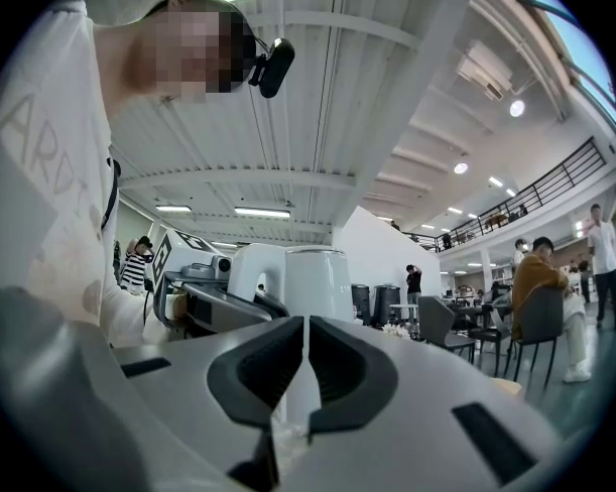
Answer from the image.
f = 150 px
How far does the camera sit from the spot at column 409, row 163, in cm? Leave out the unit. 497.7
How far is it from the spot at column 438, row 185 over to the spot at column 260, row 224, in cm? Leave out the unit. 782.0
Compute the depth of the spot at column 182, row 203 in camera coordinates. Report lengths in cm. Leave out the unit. 329.2
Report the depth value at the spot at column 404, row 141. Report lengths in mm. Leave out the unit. 4109
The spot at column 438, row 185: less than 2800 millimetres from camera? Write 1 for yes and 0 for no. 0
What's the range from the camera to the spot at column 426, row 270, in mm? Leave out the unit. 4238
